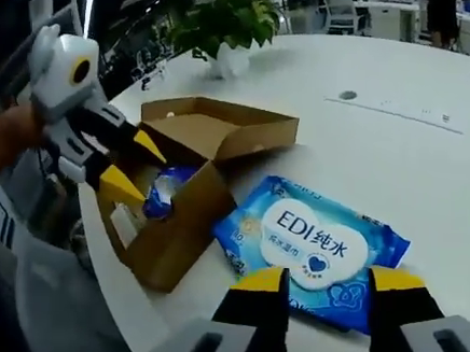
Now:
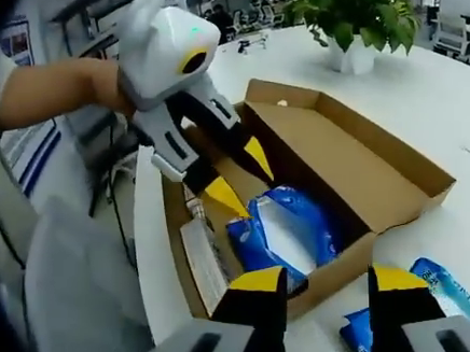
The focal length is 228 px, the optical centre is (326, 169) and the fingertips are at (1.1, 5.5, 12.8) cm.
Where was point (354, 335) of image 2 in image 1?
[222, 242]
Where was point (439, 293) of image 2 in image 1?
[287, 197]
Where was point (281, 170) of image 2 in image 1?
[175, 159]
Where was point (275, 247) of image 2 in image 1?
[165, 201]
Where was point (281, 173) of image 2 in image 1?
[175, 160]
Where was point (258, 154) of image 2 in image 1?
[147, 143]
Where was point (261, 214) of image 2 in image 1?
[157, 187]
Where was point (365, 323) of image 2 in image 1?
[228, 230]
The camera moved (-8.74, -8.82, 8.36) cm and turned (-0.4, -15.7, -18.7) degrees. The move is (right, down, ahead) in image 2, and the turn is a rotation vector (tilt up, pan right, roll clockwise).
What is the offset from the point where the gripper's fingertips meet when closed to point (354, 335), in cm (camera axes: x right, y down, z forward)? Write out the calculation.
Same point in image 1: (222, 242)
Lens distortion: too large to triangulate
Depth by eye ≈ 14.3 cm
Right of the camera ≈ 2.2 cm
Down from the camera ≈ 13.1 cm
From the fingertips = (right, down, depth) − fingertips = (2.2, 13.1, 14.3) − (1.1, 5.5, 12.8) = (1.1, 7.6, 1.5) cm
Is that point where the fingertips would close? no
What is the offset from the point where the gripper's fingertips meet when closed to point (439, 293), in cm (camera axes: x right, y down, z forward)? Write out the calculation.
Same point in image 1: (287, 197)
Lens distortion: too large to triangulate
Depth by eye ≈ 16.5 cm
Right of the camera ≈ 10.2 cm
Down from the camera ≈ 11.3 cm
From the fingertips = (right, down, depth) − fingertips = (10.2, 11.3, 16.5) − (1.1, 5.5, 12.8) = (9.1, 5.8, 3.7) cm
Is that point where the fingertips would close? no
